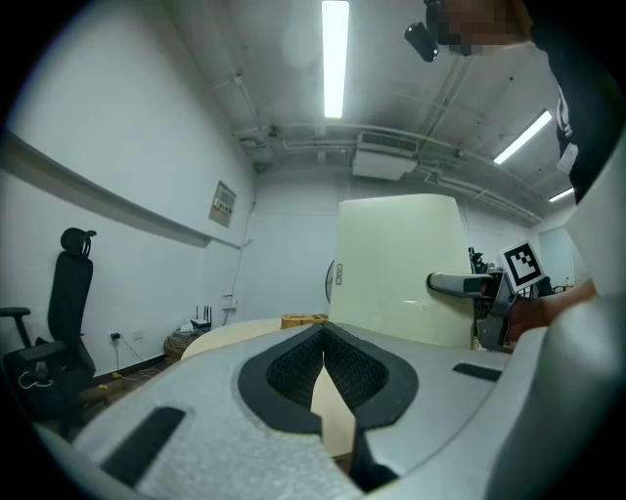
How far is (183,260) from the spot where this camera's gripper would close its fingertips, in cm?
192.5

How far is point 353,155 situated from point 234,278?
2.839 metres

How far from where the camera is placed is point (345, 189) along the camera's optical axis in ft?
8.153

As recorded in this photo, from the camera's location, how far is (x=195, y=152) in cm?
115.7

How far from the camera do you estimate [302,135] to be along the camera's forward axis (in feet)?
6.429

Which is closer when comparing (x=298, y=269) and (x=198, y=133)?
(x=198, y=133)

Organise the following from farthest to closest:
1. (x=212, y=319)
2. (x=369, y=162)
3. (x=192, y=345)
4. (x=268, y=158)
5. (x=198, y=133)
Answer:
(x=268, y=158)
(x=369, y=162)
(x=212, y=319)
(x=198, y=133)
(x=192, y=345)

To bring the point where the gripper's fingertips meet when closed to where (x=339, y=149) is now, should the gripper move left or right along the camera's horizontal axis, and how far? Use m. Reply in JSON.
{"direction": "right", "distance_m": 0.392}

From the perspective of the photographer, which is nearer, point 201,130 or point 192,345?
point 192,345

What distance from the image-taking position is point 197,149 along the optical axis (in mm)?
1171

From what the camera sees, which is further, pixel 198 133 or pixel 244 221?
pixel 244 221

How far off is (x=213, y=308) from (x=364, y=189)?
3.049 metres

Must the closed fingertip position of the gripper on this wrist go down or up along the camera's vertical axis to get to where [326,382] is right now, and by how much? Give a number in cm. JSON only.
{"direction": "down", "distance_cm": 38.8}

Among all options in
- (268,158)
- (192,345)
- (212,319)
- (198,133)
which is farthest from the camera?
(268,158)

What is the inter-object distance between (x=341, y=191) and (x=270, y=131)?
4.865 feet

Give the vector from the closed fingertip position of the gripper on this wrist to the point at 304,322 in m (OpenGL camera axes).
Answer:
(-0.069, -0.365, -0.685)

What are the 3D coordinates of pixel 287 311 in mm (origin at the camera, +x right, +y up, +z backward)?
(-439, -956, -2185)

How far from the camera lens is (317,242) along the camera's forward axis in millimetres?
2357

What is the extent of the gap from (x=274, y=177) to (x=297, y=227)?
1.134 meters

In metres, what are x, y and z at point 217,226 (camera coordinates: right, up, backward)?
(-1.293, 0.317, -1.741)

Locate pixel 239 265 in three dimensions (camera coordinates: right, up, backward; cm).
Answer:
(-128.2, -25.7, -232.4)

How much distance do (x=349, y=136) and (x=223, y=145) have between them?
1.874 m

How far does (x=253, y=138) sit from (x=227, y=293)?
245.0cm

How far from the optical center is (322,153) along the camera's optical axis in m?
2.279

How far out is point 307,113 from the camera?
1613 millimetres

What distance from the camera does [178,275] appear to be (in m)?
1.264

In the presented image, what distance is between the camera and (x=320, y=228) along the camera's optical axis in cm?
239.7
